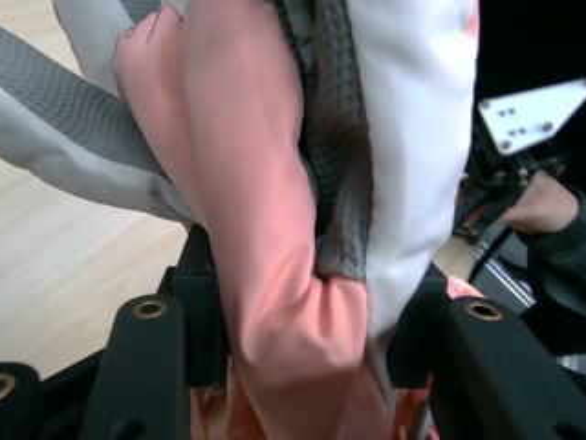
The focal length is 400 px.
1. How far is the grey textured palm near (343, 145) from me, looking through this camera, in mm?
About 72 mm
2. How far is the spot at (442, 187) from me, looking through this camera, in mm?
About 69 mm
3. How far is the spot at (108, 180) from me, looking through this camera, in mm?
About 83 mm
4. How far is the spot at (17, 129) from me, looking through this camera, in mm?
About 75 mm
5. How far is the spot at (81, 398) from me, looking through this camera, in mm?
About 63 mm
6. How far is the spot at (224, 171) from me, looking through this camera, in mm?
About 68 mm
